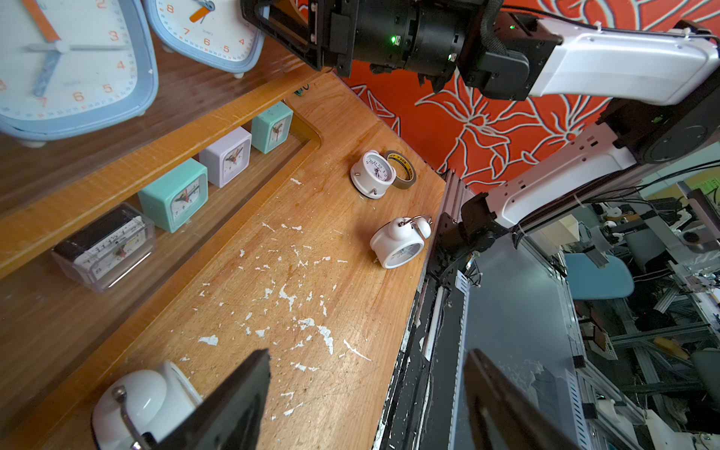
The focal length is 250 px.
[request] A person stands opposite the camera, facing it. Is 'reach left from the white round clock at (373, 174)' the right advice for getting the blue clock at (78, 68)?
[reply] No.
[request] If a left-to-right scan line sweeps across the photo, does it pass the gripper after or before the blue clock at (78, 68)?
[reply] After.
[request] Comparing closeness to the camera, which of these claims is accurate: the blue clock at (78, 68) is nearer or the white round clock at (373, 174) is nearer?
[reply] The blue clock is nearer.
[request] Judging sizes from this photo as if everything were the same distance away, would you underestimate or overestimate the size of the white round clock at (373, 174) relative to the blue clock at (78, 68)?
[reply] Underestimate.
